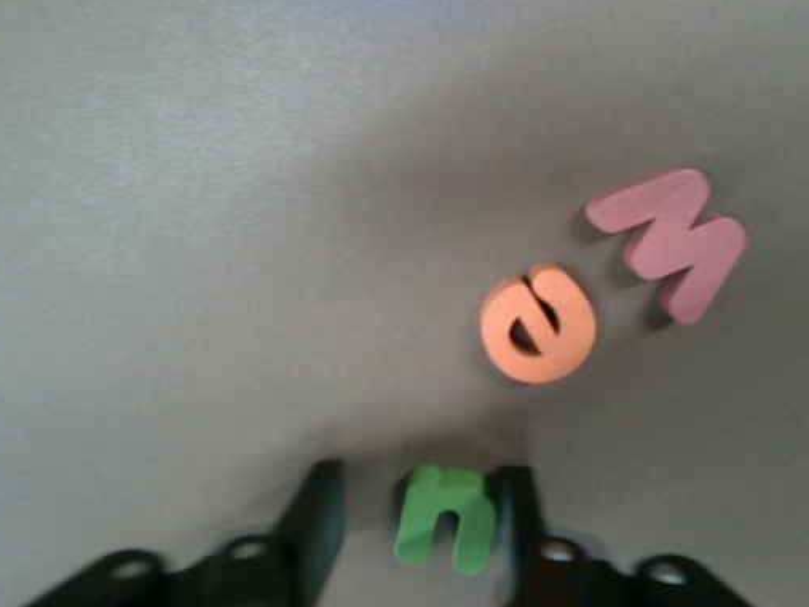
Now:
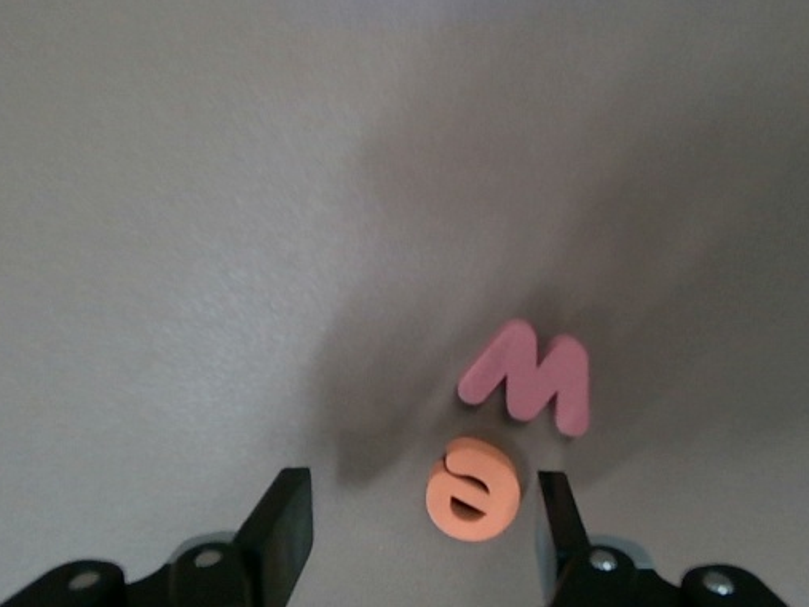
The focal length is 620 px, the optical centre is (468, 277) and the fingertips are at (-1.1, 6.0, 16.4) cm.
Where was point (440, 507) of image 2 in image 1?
[499, 326]
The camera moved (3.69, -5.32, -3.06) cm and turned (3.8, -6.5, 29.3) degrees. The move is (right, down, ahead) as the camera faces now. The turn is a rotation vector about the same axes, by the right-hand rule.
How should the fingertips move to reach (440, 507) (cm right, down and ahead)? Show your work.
In image 1: (499, 326)
Lens distortion: small
With the camera's turn undone = (499, 326) rotated by (-3.8, 6.5, -29.3) degrees = (599, 327)
Parallax in y = 327 - 507 = -180 px
Pixels from centre = 327 - 277 = 50 px
Depth = (focal length * move down - pixels from centre * move ahead) / parallax = (620 * (-5.32) - 50 * (-3.06)) / (-180) = (-3298.4 - (-153)) / (-180) = -3145.4 / (-180) = 17.5 cm
Right of the camera = (x - centre x) * depth / focal length = (440 - 468) * 17.5 / 620 = -0.8 cm
Down from the camera = (y - centre y) * depth / focal length = (507 - 277) * 17.5 / 620 = 6.5 cm
Offset = (right, down, depth) - fingertips = (-0.8, 6.5, 17.5) - (-1.1, 6.0, 16.4) = (0.3, 0.5, 1.1) cm
Between the fingers? maybe
